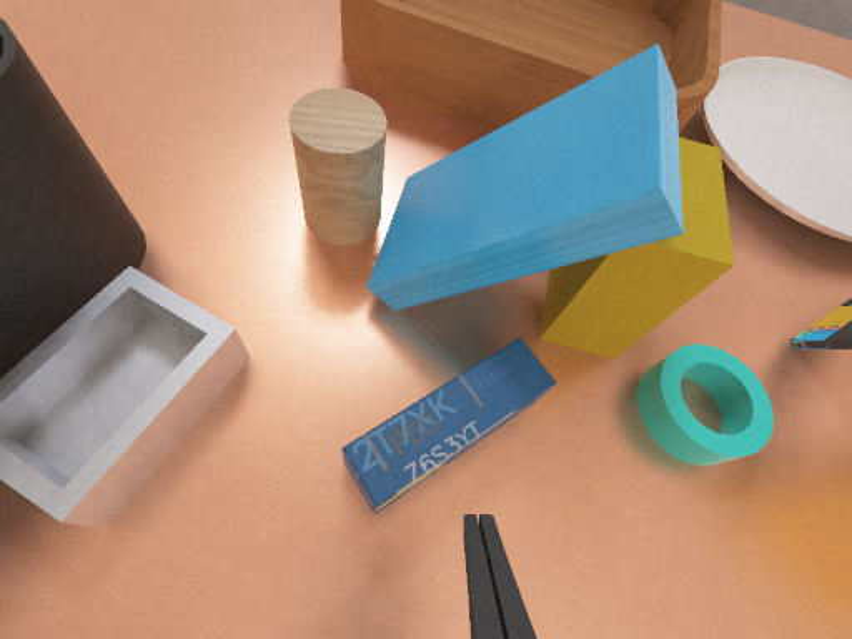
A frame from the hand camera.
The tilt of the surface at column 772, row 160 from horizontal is 0 degrees.
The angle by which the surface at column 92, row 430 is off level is 0 degrees.
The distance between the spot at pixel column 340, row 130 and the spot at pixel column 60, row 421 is 151 millimeters.
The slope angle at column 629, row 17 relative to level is 0 degrees.
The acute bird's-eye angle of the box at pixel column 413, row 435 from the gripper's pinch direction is 34 degrees.
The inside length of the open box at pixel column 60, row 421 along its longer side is 63 millimeters.
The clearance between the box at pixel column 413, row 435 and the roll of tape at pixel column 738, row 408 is 50 millimeters.
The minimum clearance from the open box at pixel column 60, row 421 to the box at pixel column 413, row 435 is 59 millimeters.
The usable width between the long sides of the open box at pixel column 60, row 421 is 37 millimeters.
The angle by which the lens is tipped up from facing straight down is 29 degrees.
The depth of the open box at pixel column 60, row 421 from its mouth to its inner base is 20 millimeters.
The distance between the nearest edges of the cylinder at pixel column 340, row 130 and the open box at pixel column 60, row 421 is 68 millimeters.
